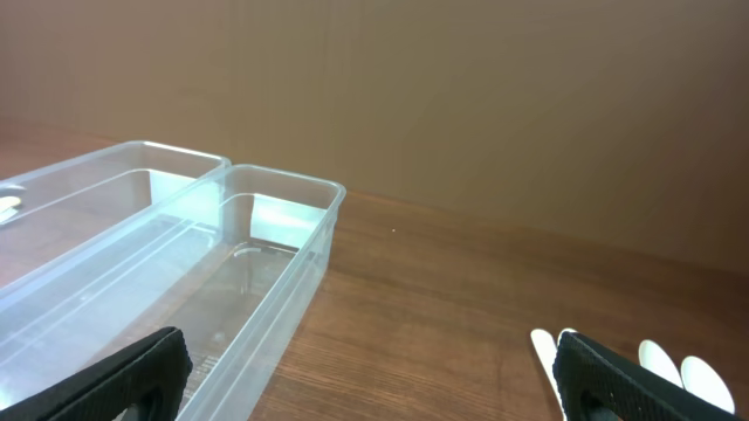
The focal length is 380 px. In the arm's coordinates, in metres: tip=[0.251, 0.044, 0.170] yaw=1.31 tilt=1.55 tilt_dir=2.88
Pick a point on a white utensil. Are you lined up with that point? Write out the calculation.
White utensil: pixel (706, 386)
Spot straight below the gripper: below the image
Offset right in the image ≈ 0.325 m
Offset up in the image ≈ 0.164 m
Image right, in the arm's axes = (cos(yaw), sin(yaw)) = (cos(1.31), sin(1.31)) = (0.258, 0.966)
Image up, in the arm's axes = (-sin(yaw), cos(yaw)) = (-0.966, 0.258)
Move = offset right × image right + offset up × image up = 0.325 × (0.258, 0.966) + 0.164 × (-0.966, 0.258) = (-0.075, 0.356) m
New position = tip + move = (0.251, 0.044) + (-0.075, 0.356) = (0.176, 0.400) m
Length of the move = √((-0.075)² + 0.356²) = 0.364 m
Lined up (within 0.02 m)? 0.364 ≥ 0.02, so no
